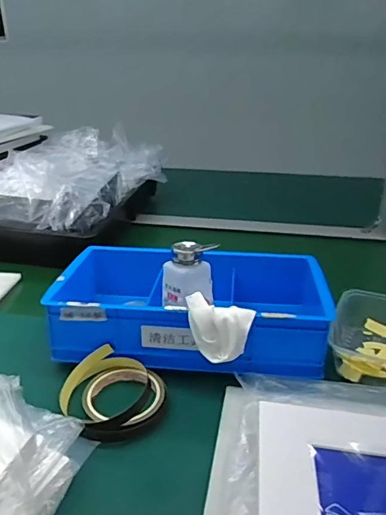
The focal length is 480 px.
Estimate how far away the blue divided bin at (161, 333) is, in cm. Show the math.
Opposite edges: (40, 300), (333, 319)
Actual span ≈ 41.2 cm
Span in the image = sqrt((333 - 40)^2 + (319 - 300)^2) = 294 px
Depth = focal length * actual span / span in the image = 480 * 41.2 / 294 = 67.3 cm
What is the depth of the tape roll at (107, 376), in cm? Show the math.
Opposite edges: (73, 368), (154, 425)
Actual span ≈ 11.2 cm
Span in the image = sqrt((154 - 73)^2 + (425 - 368)^2) = 99 px
Depth = focal length * actual span / span in the image = 480 * 11.2 / 99 = 54.3 cm
